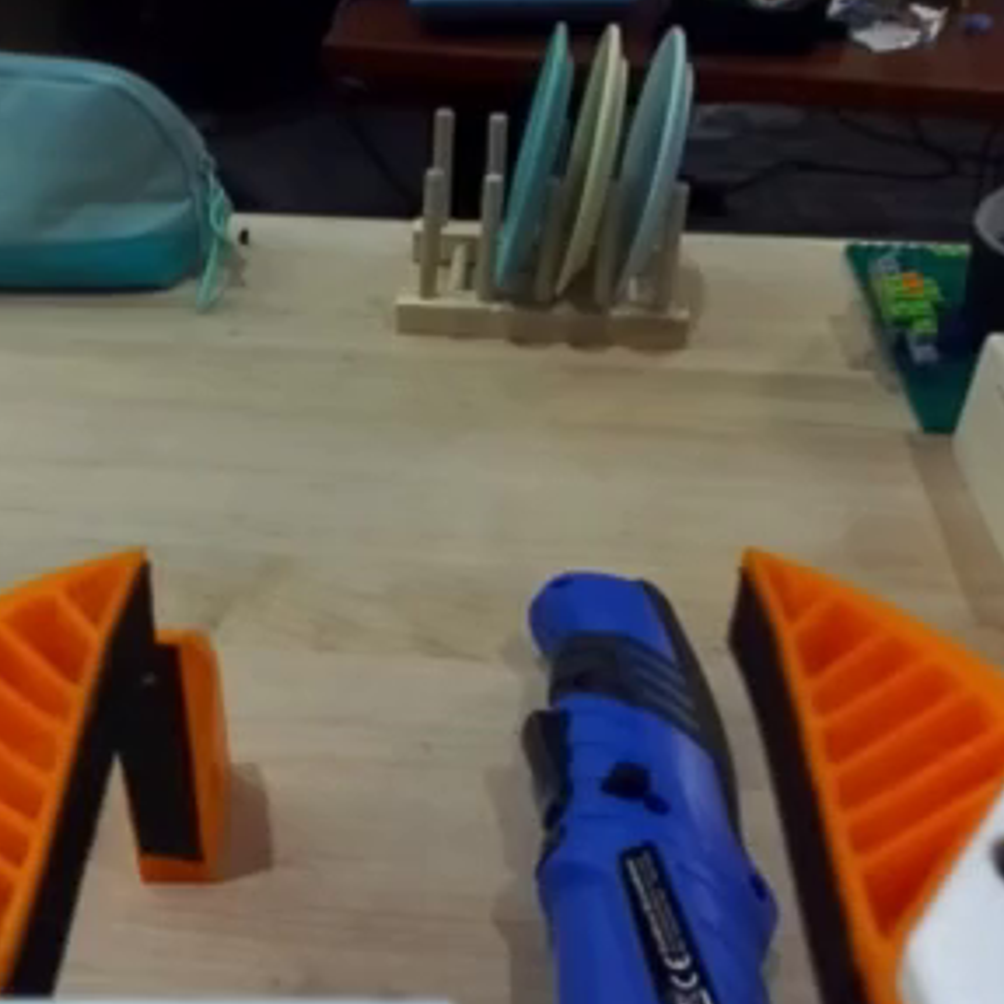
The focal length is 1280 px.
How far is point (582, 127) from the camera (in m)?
0.500
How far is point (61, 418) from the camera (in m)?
0.511
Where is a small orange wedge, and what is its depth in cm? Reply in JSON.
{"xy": [176, 753], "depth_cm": 30.7}
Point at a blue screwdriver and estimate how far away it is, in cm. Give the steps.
Pixel: (652, 841)
Edge pixels: (536, 878), (748, 856)
Apparent span = sqrt((748 - 536)**2 + (878 - 856)**2) = 213 px
True span ~ 5.1 cm
Distance = focal length * true span / apparent span = 1280 * 5.1 / 213 = 30.6 cm
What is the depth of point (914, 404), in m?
0.527
